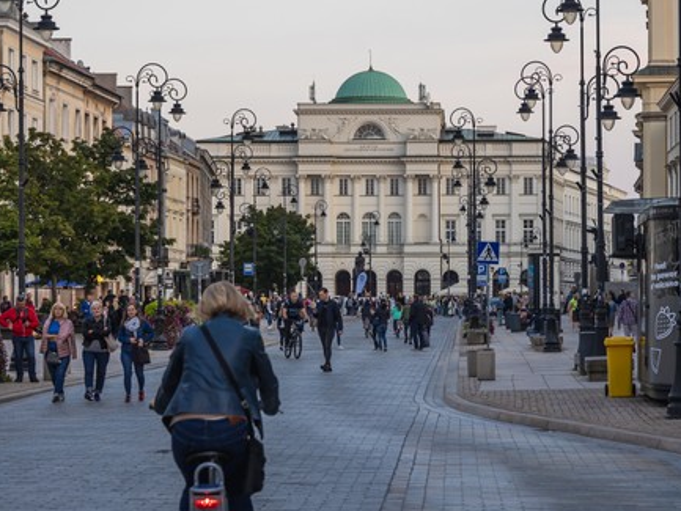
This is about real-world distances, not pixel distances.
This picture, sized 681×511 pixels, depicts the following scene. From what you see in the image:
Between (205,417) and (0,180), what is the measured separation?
63521 millimetres

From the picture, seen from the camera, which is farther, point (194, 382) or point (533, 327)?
point (533, 327)

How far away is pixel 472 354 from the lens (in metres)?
36.3

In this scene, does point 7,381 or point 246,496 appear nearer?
point 246,496

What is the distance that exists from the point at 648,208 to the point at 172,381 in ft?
55.8

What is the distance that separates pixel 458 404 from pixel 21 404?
21.0 ft

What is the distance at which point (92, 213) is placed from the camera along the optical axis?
242 feet

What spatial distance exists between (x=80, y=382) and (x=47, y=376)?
63 centimetres

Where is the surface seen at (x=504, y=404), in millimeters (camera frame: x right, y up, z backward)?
(2220, -2028, -27155)

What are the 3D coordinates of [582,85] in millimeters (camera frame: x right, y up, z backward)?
(5611, 3935, -46339)

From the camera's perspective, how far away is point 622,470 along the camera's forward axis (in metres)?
17.8

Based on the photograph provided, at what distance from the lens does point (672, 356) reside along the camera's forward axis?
25653mm

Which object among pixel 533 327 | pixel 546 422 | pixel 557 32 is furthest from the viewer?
pixel 533 327

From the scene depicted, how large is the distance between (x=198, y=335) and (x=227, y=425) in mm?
565

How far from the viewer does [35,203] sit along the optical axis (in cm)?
7238

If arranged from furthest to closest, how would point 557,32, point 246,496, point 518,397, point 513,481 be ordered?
point 557,32
point 518,397
point 513,481
point 246,496

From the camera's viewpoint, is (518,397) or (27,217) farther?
(27,217)

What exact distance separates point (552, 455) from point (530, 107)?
34.5 meters

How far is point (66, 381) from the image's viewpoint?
119 feet

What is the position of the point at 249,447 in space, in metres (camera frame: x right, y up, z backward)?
(-0.45, -0.95, -9.88)

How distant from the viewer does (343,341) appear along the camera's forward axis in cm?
6944

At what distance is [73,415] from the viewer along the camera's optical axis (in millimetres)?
26097

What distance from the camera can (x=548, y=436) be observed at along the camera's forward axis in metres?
22.4
